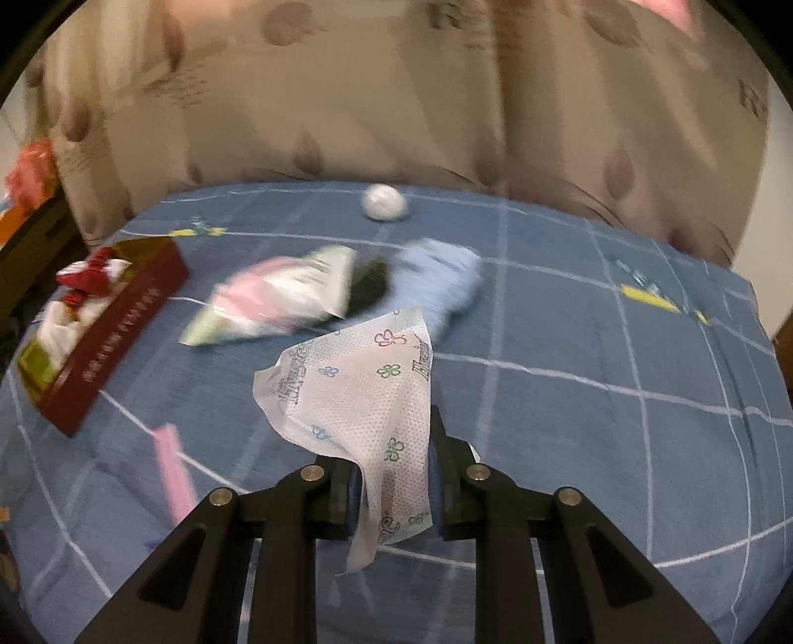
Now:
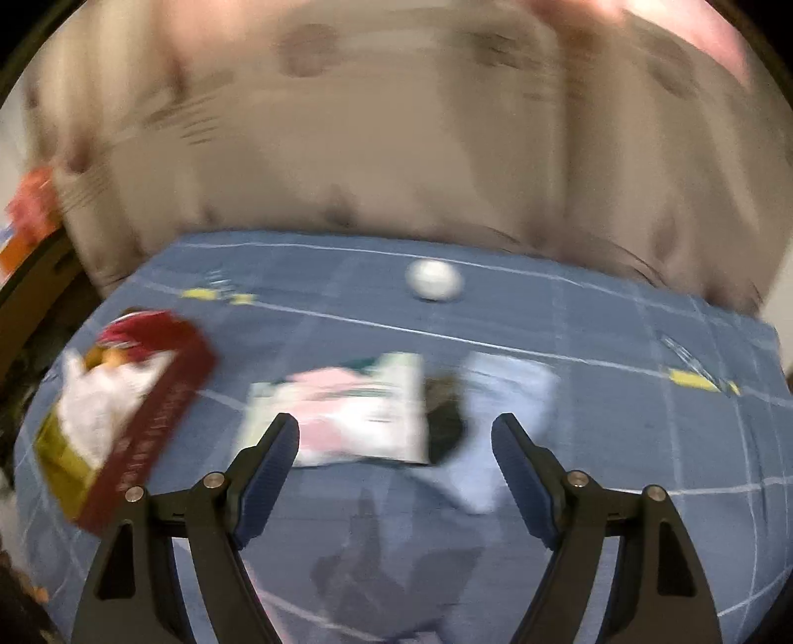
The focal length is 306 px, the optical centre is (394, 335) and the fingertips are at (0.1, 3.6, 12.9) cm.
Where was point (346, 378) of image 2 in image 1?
[286, 260]
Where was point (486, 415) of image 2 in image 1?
[406, 282]
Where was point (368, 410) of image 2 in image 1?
[296, 274]
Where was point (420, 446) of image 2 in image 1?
[340, 304]
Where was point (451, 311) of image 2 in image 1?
[397, 228]
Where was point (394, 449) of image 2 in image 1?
[317, 304]
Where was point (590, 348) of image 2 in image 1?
[533, 258]
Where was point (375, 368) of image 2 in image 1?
[312, 254]
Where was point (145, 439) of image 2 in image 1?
[111, 334]
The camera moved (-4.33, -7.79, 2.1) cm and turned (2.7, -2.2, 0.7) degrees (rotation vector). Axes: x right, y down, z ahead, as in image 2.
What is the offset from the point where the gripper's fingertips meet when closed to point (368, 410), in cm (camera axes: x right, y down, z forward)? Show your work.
In image 1: (296, 274)
Lens distortion: small
With the camera's turn undone = (296, 274) rotated by (-2.7, 2.2, -0.7) degrees = (309, 291)
Shift in y = 291 - 410 = -119 px
Pixels from centre = 291 - 335 = -44 px
Depth = (focal length × move down - pixels from centre × move ahead) / shift = (306 × (-7.79) - (-44) × 2.1) / (-119) = (-2383.74 - (-92.4)) / (-119) = -2291.34 / (-119) = 19.3 cm
Right of the camera = (x - centre x) × depth / focal length = (368 - 394) × 19.3 / 306 = -1.6 cm
Down from the camera = (y - centre y) × depth / focal length = (410 - 335) × 19.3 / 306 = 4.7 cm
From the fingertips = (right, down, depth) - fingertips = (-1.6, 4.7, 19.3) - (0.1, 3.6, 12.9) = (-1.7, 1.1, 6.4) cm
Is that point where the fingertips would close? no
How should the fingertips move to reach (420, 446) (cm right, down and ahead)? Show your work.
In image 1: (340, 304)
Lens distortion: small
With the camera's turn undone = (340, 304) rotated by (-2.7, 2.2, -0.7) degrees = (352, 319)
Shift in y = 319 - 446 = -127 px
Pixels from centre = 319 - 335 = -16 px
Depth = (focal length × move down - pixels from centre × move ahead) / shift = (306 × (-7.79) - (-16) × 2.1) / (-127) = (-2383.74 - (-33.6)) / (-127) = -2350.14 / (-127) = 18.5 cm
Right of the camera ≈ 1.7 cm
Down from the camera ≈ 7.1 cm
From the fingertips = (right, down, depth) - fingertips = (1.7, 7.1, 18.5) - (0.1, 3.6, 12.9) = (1.6, 3.5, 5.6) cm
Is that point where the fingertips would close? no
